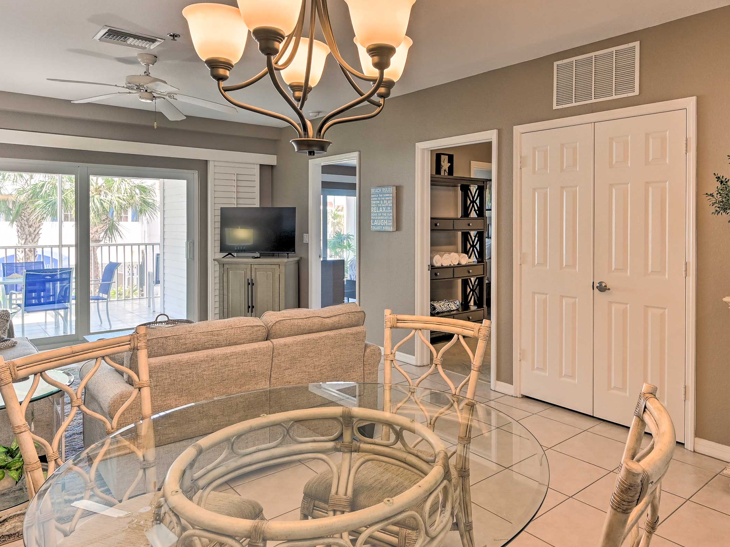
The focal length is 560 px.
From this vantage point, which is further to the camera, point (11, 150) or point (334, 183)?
point (334, 183)

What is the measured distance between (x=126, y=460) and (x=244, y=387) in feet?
3.93

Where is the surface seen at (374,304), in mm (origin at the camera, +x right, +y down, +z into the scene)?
(136, 295, 5637)

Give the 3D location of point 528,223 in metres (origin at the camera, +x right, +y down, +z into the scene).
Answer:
(1.26, -0.39, 4.10)

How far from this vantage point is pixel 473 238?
5.84 meters

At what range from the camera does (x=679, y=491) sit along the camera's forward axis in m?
2.75

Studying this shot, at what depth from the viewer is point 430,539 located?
1.28 metres

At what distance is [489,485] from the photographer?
1.57 m

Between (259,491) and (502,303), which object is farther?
(502,303)

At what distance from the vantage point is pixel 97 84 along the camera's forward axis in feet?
13.1

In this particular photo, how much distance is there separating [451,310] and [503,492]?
4.18 m

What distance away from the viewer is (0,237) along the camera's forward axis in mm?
6022

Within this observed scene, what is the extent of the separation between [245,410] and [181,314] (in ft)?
17.2

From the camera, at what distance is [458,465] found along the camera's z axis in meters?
1.64

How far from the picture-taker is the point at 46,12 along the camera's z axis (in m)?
3.39

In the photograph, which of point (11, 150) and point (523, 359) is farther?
point (11, 150)

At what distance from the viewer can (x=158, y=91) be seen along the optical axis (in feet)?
13.0

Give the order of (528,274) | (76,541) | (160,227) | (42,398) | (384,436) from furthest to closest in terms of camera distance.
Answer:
(160,227) → (528,274) → (42,398) → (384,436) → (76,541)

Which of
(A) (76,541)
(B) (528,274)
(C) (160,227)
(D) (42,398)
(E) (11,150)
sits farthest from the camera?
(C) (160,227)

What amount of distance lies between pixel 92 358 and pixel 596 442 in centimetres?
278

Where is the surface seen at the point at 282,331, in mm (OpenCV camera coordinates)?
(-426, 303, 3148)

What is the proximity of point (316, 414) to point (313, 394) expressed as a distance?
1.17 ft

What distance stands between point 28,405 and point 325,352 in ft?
4.90
